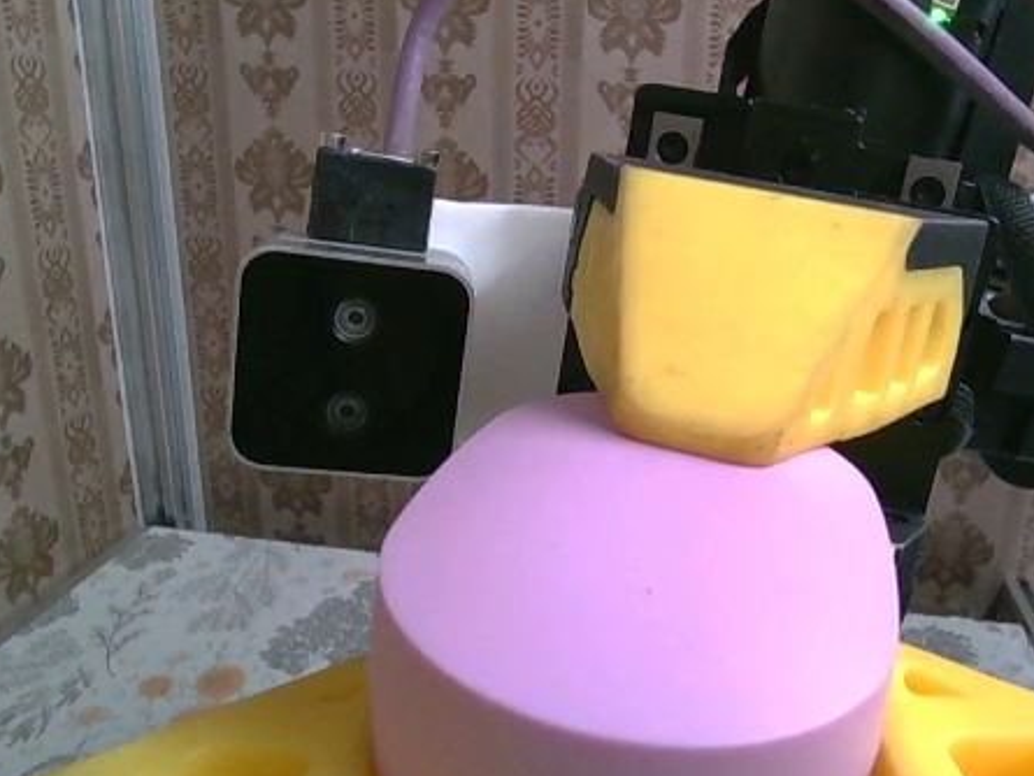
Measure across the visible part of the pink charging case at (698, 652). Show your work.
Real span ~ 3.7 cm
Edge pixels: (372, 652), (895, 652)
Span in pixels = 895 - 372 = 523 px
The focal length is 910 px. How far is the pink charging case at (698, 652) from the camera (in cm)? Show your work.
Depth = focal length * real span / span in pixels = 910 * 3.7 / 523 = 6.4 cm
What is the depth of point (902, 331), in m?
0.107
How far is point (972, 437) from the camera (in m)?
0.238
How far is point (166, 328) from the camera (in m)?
0.757
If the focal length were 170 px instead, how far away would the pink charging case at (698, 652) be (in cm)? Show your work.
Depth = focal length * real span / span in pixels = 170 * 3.7 / 523 = 1.2 cm
